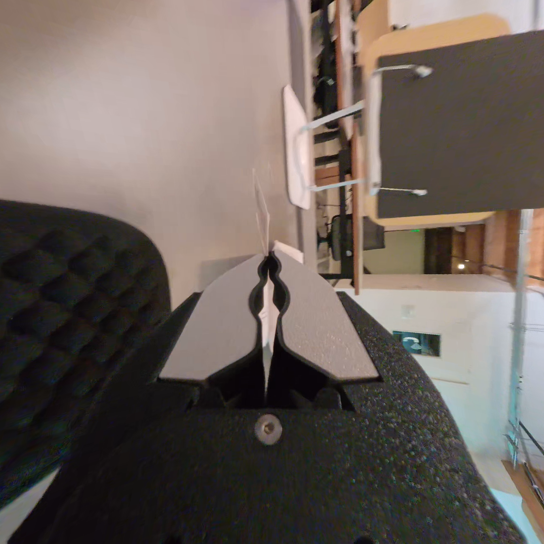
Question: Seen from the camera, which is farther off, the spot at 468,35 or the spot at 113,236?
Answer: The spot at 468,35

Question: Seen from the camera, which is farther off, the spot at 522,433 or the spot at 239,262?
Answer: The spot at 522,433

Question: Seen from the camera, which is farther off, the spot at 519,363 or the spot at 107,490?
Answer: The spot at 519,363

